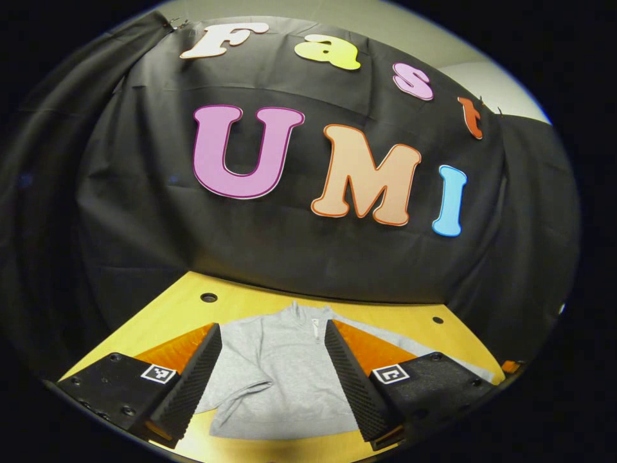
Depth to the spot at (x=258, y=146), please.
0.499 meters, roughly.
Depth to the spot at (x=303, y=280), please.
0.624 meters, roughly.
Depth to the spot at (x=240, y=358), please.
0.324 meters, roughly.
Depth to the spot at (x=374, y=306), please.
0.645 meters, roughly.
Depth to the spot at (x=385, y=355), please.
0.091 meters, roughly.
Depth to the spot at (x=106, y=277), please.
0.436 meters, roughly.
